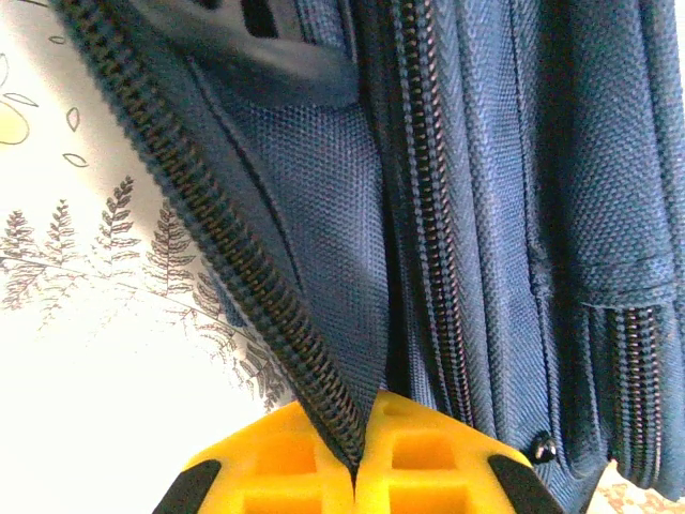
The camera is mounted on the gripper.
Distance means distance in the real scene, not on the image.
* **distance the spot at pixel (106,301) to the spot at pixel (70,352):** 19 mm
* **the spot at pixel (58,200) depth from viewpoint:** 127 mm
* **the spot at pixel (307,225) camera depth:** 78 mm
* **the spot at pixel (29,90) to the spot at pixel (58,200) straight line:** 32 mm
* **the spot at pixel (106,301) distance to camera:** 140 mm
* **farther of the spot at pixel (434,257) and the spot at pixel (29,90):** the spot at pixel (29,90)
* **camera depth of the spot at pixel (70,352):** 133 mm
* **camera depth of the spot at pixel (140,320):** 150 mm
